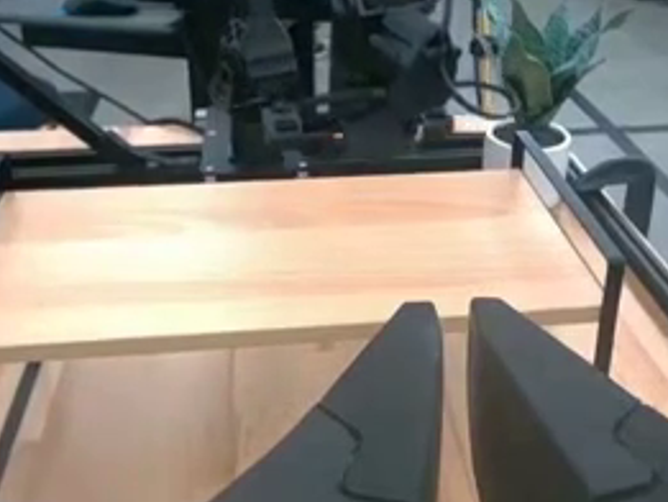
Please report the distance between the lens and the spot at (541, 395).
79 millimetres
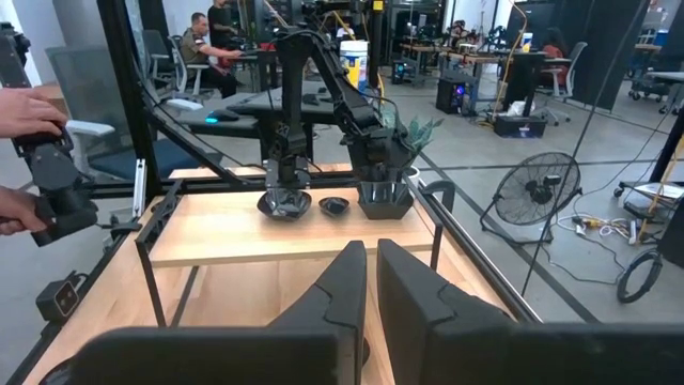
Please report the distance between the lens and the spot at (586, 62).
4037 millimetres
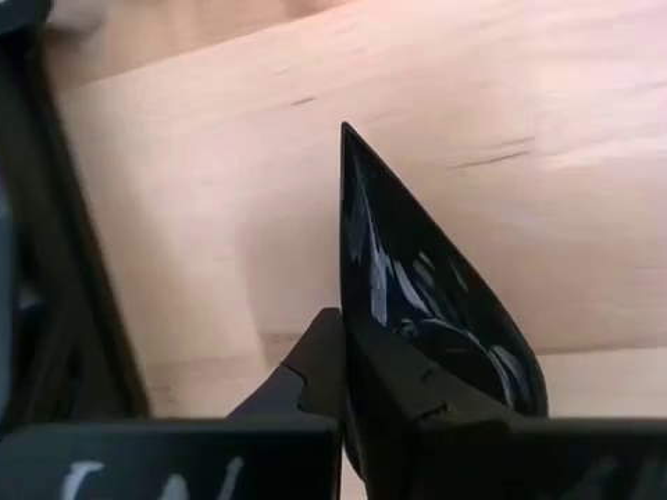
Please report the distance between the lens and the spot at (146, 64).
115 millimetres
